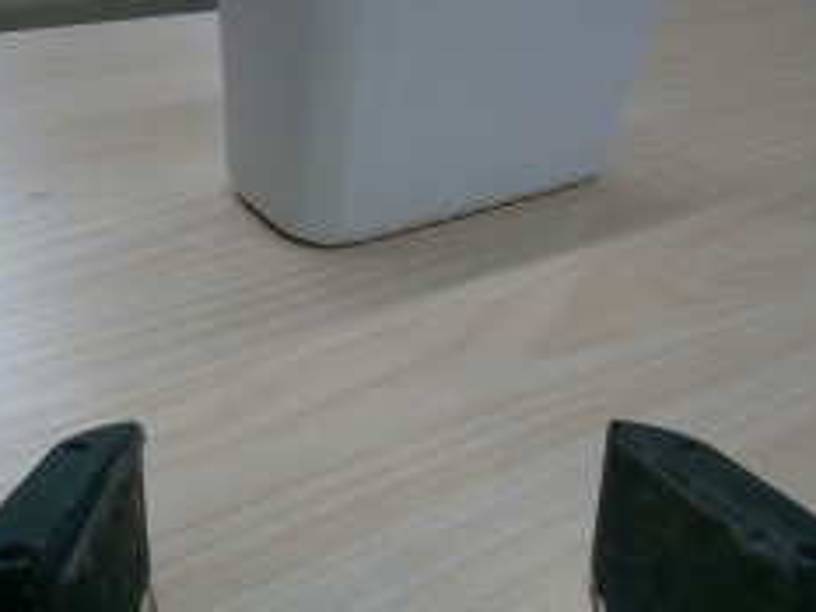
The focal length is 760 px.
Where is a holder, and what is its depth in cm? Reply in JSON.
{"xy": [429, 103], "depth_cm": 22.4}
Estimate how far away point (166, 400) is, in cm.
18.7
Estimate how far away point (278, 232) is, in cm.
25.5
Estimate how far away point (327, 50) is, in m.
0.203
